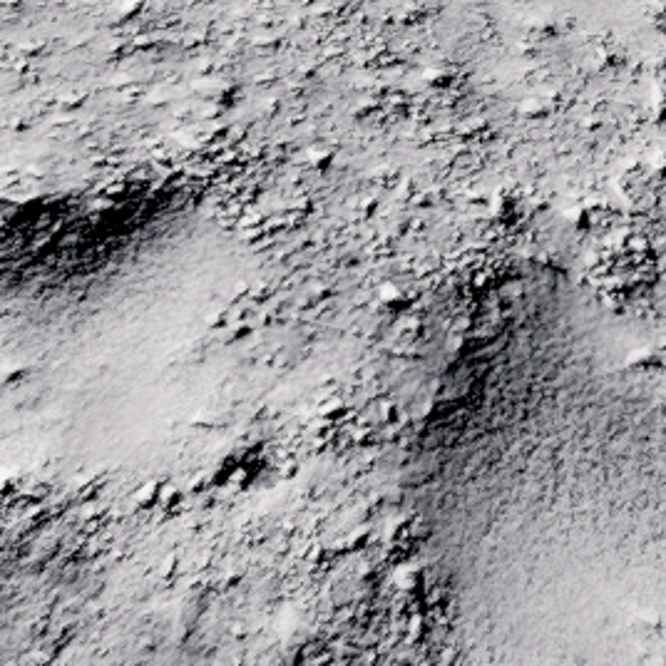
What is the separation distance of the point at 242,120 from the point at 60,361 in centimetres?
98

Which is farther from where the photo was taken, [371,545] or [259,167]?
[259,167]

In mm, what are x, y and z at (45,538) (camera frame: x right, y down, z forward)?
(-607, 412, 1705)

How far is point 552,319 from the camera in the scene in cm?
232

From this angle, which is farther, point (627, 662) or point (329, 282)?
point (329, 282)

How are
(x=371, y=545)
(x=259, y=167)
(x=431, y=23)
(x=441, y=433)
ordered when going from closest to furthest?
(x=371, y=545) → (x=441, y=433) → (x=259, y=167) → (x=431, y=23)

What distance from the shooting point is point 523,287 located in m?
2.36

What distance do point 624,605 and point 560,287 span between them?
0.84 meters

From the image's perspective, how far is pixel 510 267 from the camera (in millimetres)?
2382

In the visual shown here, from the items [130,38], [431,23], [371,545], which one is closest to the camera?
[371,545]

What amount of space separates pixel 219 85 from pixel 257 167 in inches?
14.4

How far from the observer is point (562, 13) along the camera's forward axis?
3.13m

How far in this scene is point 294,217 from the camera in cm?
228

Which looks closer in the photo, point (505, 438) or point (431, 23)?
point (505, 438)

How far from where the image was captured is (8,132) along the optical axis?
7.17 ft

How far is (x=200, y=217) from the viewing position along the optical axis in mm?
2200

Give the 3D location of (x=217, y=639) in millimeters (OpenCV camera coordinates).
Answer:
(-243, 591, 1703)

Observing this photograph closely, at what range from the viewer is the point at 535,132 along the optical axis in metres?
2.71

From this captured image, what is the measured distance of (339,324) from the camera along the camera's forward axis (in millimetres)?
2135

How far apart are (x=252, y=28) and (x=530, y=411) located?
156 centimetres

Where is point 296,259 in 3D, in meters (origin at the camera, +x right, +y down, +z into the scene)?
(-0.11, -0.22, 2.21)

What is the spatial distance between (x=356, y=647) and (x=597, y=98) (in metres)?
2.08

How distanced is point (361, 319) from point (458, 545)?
0.59 m
